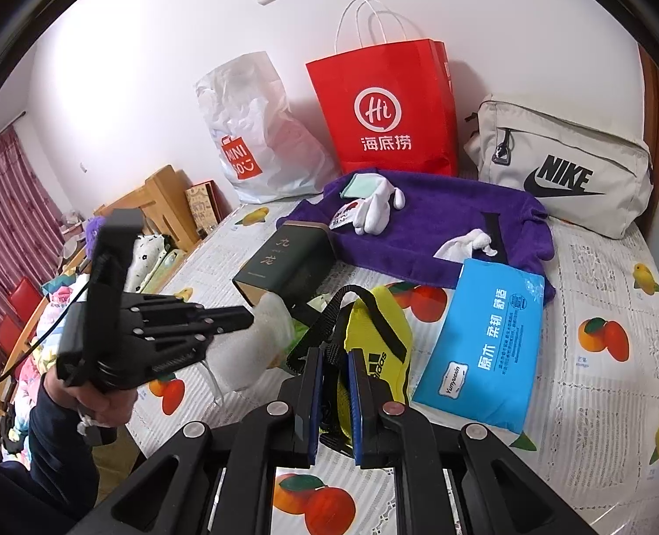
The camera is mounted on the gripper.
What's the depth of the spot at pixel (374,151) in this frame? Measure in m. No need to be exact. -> 0.47 metres
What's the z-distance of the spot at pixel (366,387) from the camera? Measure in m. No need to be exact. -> 0.08 metres
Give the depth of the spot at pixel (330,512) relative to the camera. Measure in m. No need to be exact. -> 0.15 metres
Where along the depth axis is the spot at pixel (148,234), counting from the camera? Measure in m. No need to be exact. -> 1.25 metres
